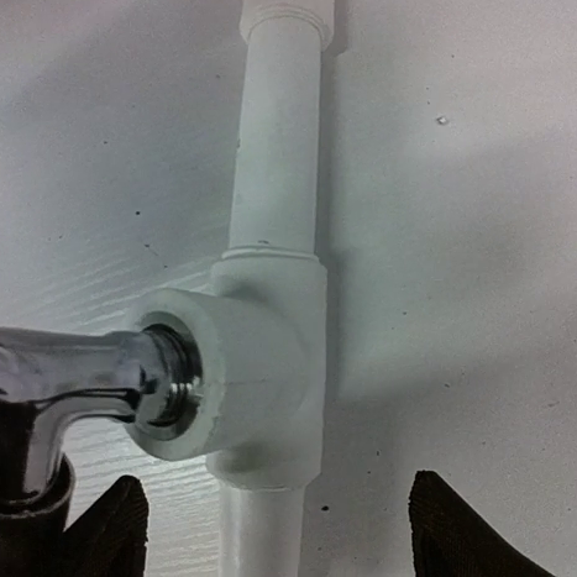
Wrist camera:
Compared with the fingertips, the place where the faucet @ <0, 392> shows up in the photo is higher.
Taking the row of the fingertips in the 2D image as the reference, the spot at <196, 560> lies below it.
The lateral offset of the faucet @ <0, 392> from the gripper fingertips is 4.3 cm left.
